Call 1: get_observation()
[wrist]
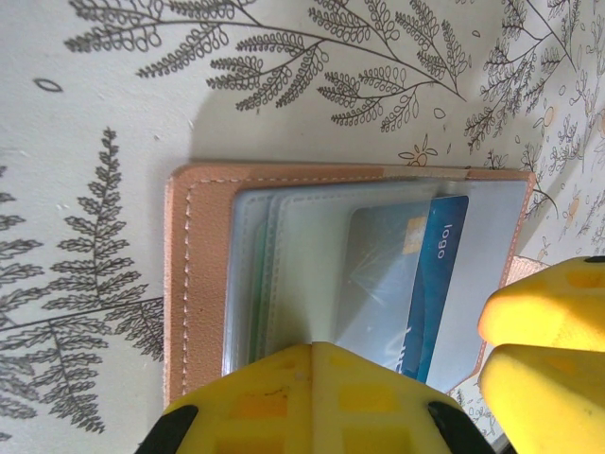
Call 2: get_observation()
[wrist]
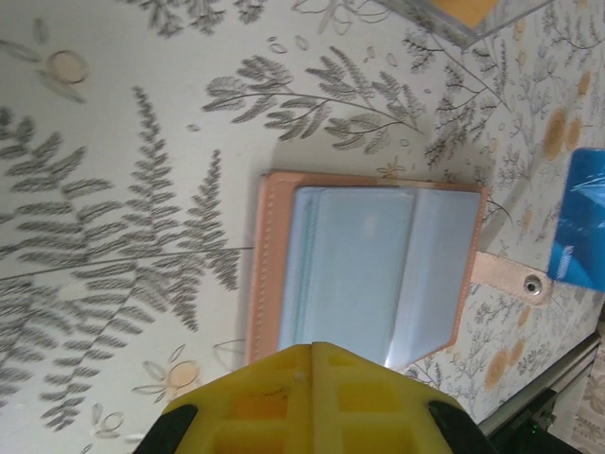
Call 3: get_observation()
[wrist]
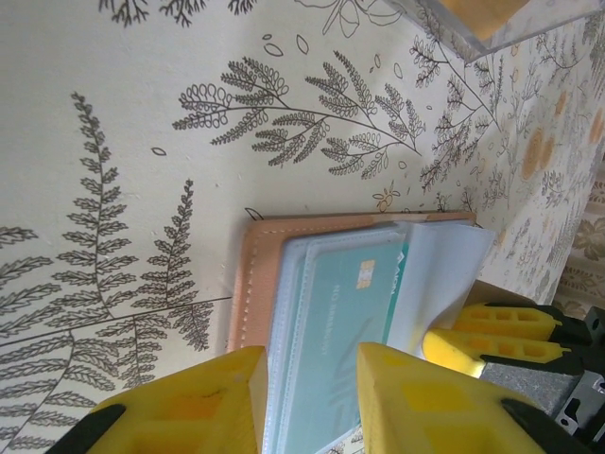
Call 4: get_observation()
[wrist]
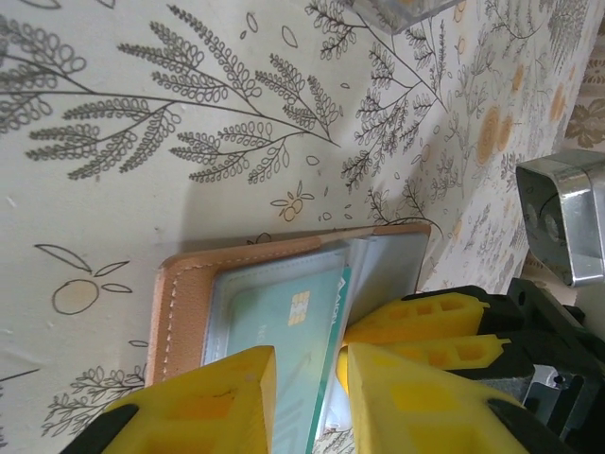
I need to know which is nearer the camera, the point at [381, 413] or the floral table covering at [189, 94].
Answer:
the point at [381, 413]
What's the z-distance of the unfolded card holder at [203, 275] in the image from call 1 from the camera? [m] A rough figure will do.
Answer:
0.08 m
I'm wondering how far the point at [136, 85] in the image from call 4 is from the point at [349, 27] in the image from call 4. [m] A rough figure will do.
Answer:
0.07 m
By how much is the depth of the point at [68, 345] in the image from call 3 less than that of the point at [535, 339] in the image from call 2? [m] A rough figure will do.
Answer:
0.30 m
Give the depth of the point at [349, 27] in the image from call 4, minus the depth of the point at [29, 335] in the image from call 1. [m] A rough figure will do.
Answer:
0.05 m
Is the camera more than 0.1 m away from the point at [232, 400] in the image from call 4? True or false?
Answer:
false
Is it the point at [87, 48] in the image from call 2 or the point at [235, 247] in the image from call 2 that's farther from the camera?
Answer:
the point at [235, 247] in the image from call 2
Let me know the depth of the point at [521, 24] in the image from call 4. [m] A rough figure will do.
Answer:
0.24 m
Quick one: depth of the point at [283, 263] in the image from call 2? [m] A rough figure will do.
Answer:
0.13 m
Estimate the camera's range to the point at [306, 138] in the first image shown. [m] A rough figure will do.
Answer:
0.09 m
